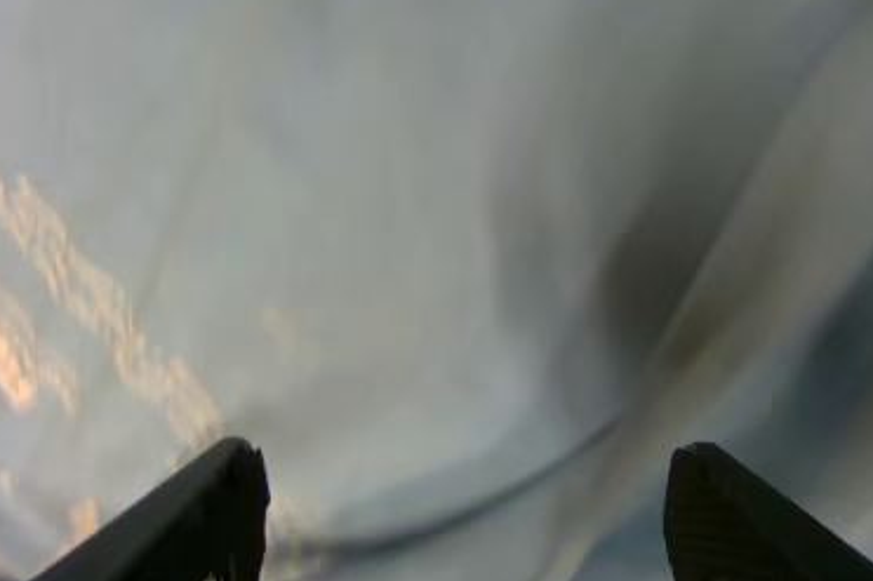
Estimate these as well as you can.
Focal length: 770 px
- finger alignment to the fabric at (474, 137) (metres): right by 0.002, up by 0.023
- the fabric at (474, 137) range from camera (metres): 0.141
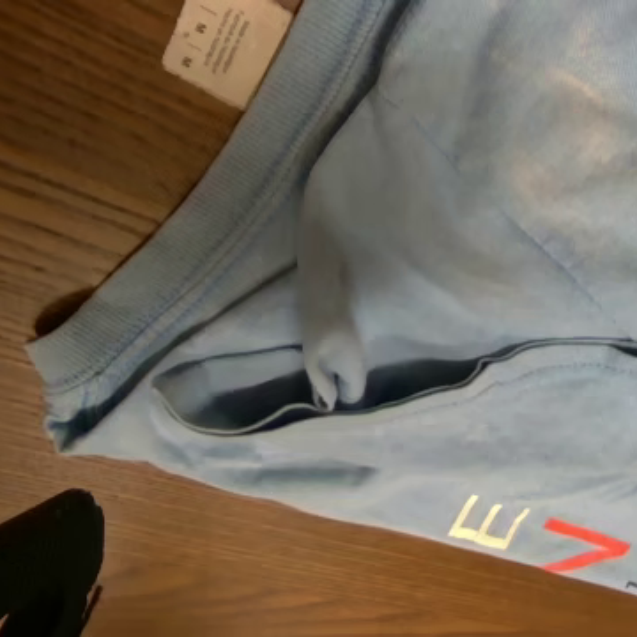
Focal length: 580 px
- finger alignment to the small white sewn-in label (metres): left by 0.035, up by 0.074
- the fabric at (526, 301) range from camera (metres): 0.186
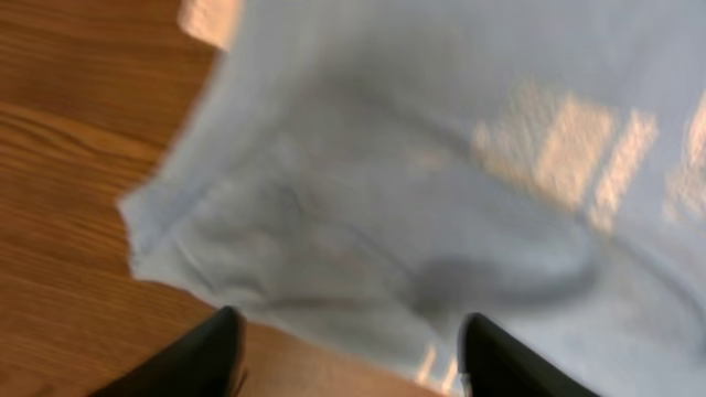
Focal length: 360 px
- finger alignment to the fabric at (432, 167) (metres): right by 0.040, up by 0.008
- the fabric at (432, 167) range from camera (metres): 0.178
